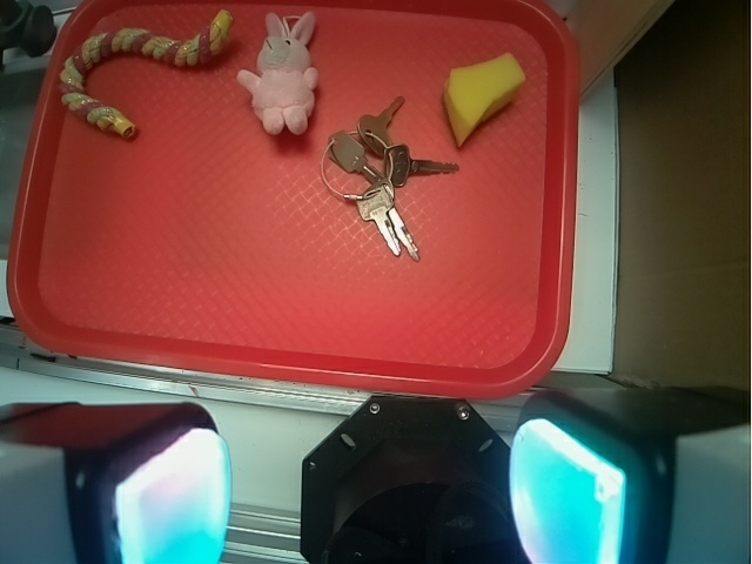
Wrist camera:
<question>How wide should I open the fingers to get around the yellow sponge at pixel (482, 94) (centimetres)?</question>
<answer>Approx. 4 cm</answer>
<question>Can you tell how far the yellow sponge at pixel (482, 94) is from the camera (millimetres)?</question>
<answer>Approx. 256 mm</answer>
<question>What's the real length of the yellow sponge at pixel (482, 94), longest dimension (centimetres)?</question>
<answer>Approx. 6 cm</answer>
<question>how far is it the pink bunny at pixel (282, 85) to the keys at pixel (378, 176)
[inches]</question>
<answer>Approx. 4 in</answer>
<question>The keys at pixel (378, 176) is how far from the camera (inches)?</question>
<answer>Approx. 11 in</answer>
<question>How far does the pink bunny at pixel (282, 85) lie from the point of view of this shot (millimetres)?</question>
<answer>Approx. 260 mm</answer>
